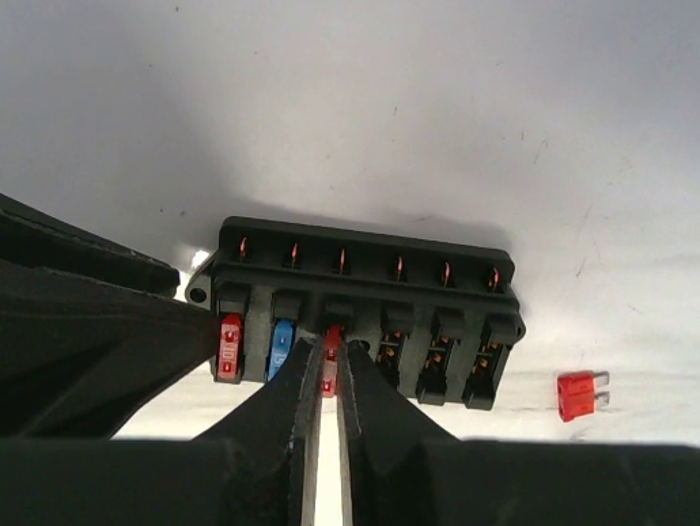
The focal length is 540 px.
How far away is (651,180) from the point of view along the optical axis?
0.527 feet

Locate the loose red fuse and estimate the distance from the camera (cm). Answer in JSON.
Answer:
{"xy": [581, 393], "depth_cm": 19.4}

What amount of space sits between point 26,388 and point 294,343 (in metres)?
0.066

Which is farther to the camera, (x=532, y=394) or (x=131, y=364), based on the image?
(x=532, y=394)

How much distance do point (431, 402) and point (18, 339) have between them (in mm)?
112

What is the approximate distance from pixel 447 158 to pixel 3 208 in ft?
0.369

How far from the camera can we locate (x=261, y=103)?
145 mm

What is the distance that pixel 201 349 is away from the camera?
0.137m

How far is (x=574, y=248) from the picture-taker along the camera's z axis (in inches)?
6.69

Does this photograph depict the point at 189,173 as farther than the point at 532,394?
No

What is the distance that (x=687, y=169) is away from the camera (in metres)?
0.160

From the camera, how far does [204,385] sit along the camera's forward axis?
0.619 feet

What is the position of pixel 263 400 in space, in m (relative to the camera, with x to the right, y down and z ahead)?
(-0.016, 0.025, 0.095)

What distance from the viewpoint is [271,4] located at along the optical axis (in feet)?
0.441

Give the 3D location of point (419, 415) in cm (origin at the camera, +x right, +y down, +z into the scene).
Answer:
(1.2, 2.6, 9.0)

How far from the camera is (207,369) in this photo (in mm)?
185

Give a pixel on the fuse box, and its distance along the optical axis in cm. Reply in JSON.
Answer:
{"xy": [363, 313], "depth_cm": 14.7}

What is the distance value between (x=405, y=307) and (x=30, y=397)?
3.57 inches

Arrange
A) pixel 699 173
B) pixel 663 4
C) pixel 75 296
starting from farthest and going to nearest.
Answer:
1. pixel 699 173
2. pixel 663 4
3. pixel 75 296
